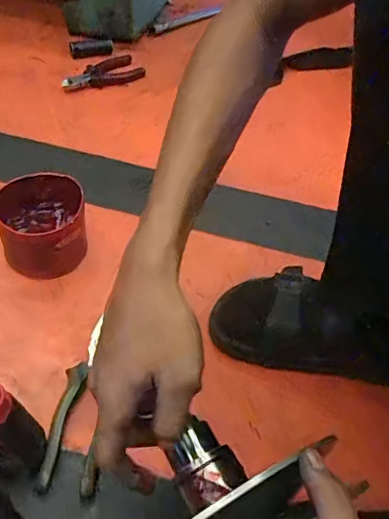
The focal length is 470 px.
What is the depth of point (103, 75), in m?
0.832
